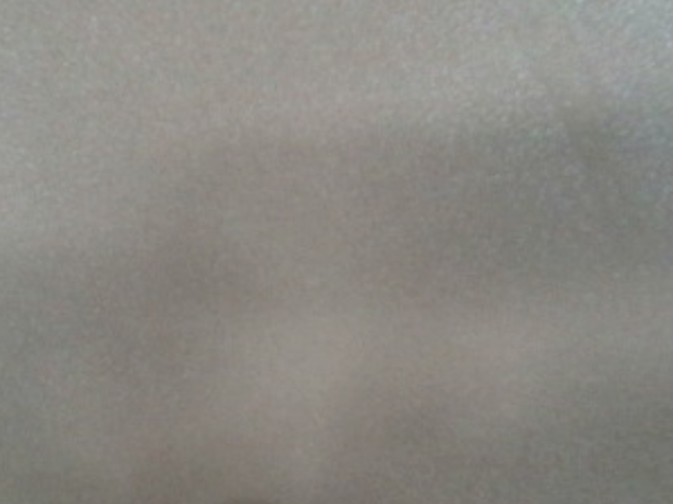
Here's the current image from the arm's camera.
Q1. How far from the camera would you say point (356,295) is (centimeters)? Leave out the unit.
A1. 14.7

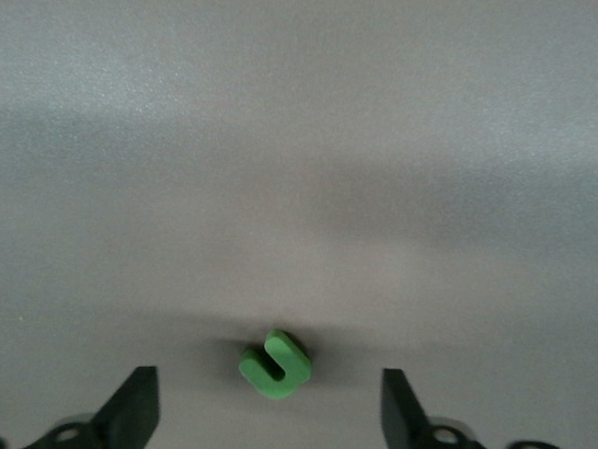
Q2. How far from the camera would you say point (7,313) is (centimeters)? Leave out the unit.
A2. 17.8

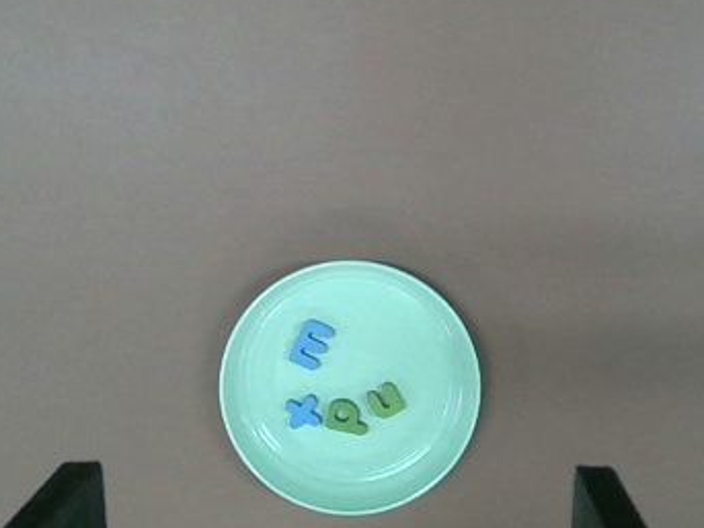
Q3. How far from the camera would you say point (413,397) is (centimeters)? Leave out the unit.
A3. 63.6

